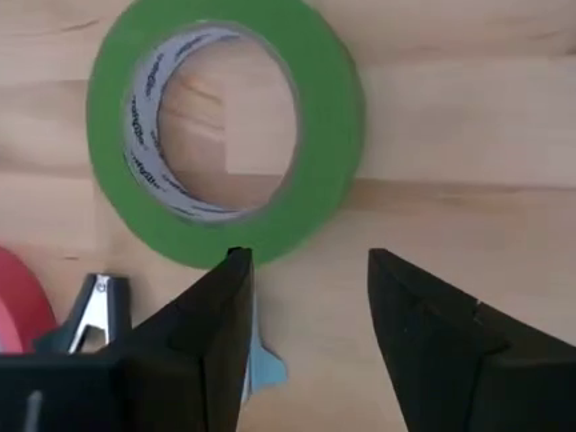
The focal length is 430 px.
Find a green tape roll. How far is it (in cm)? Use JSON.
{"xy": [210, 6], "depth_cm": 16.8}
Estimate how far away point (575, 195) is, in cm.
15.4
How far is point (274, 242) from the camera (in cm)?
17.0
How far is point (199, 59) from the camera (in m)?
0.200
